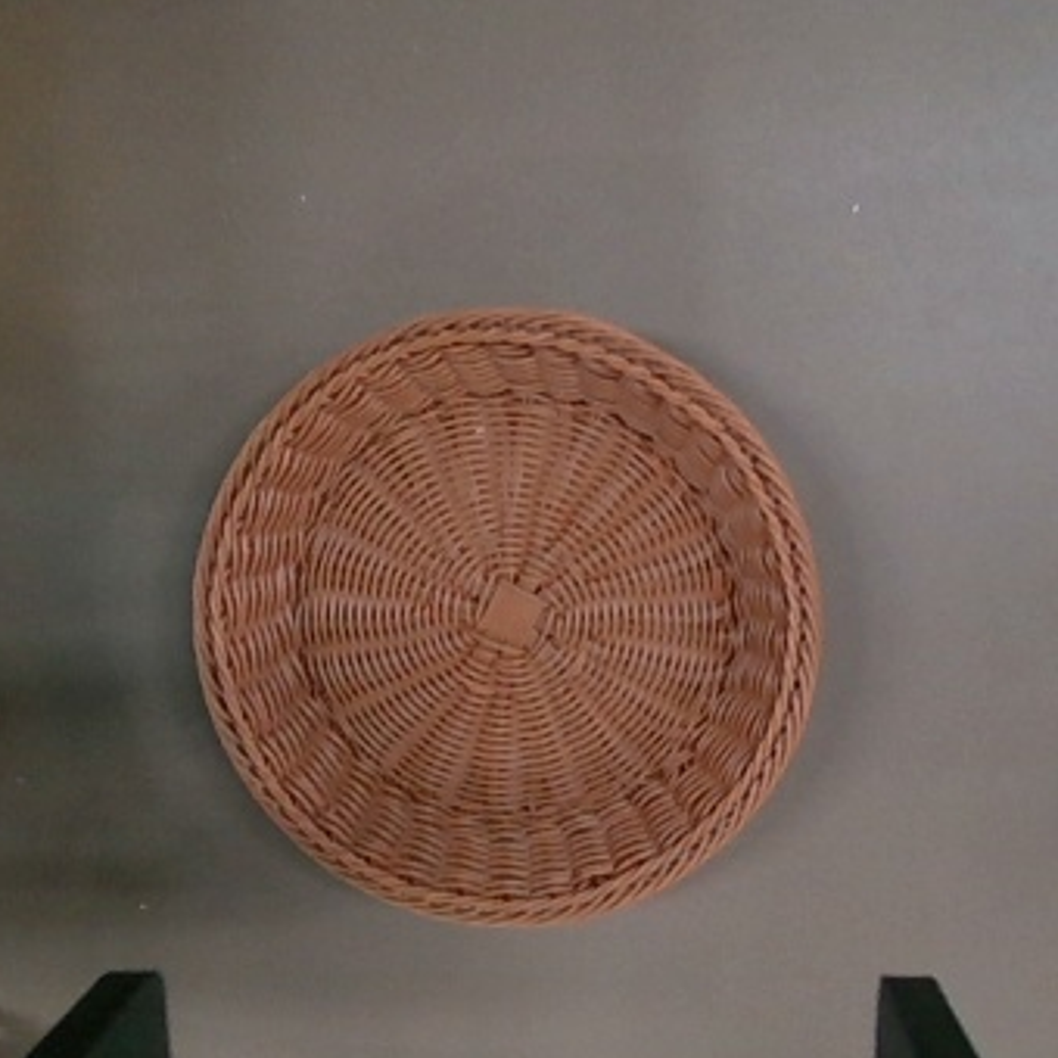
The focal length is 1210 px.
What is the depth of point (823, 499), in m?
0.603
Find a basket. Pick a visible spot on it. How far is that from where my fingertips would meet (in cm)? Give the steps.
Where the fingertips would meet: at (532, 994), depth ≈ 16.3 cm
Basket: at (505, 620), depth ≈ 60.6 cm
Forward = object depth - fingertip depth = 60.6 - 16.3 = 44.3 cm
Right of the fingertips ≈ -4.6 cm
Down from the fingertips ≈ -4.6 cm
Straight-line distance = sqrt(forward^2 + right^2 + down^2) = sqrt(44.3^2 + (-4.6)^2 + (-4.6)^2) = 44.8 cm
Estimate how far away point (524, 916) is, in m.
0.589
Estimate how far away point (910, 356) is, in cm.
59.0
